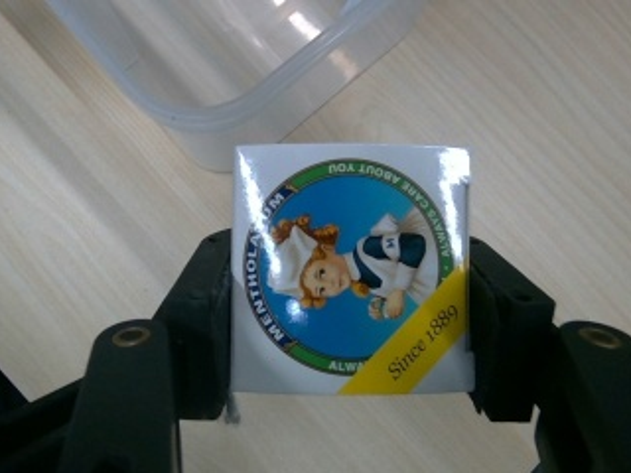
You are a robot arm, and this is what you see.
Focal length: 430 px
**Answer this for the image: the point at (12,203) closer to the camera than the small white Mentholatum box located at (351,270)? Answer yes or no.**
no

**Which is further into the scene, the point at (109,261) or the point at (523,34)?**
the point at (523,34)

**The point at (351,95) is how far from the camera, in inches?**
10.4 inches

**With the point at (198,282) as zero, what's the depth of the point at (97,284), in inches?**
6.3 inches

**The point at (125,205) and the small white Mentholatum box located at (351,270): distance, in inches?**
7.9 inches

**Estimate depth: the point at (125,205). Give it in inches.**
9.6 inches

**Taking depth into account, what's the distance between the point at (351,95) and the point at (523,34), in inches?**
4.9 inches

